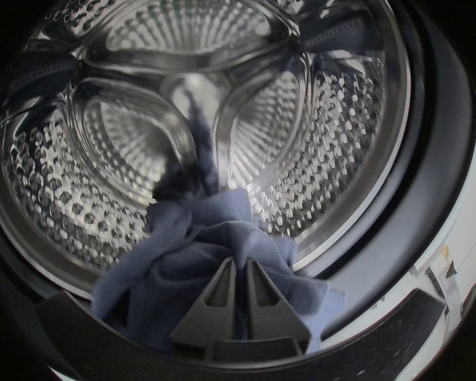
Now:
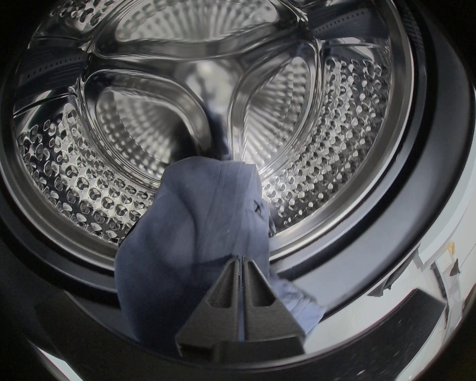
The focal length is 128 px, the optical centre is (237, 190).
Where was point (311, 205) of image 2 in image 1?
[299, 225]
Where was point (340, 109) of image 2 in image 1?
[329, 125]
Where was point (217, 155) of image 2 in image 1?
[202, 171]
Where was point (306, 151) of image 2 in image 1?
[294, 169]
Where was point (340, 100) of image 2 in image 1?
[329, 116]
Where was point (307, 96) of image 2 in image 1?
[296, 112]
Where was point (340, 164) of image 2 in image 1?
[328, 182]
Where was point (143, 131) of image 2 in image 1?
[130, 141]
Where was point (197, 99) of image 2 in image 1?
[181, 115]
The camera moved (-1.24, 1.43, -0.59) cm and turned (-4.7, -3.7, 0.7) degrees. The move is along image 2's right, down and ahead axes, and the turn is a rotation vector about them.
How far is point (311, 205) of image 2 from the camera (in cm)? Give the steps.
Same point in image 1: (299, 225)
Lens distortion: too large to triangulate
Depth by eye ≈ 22.2 cm
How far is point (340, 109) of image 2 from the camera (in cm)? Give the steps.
Same point in image 1: (329, 125)
Lens distortion: too large to triangulate
Depth by eye ≈ 17.3 cm
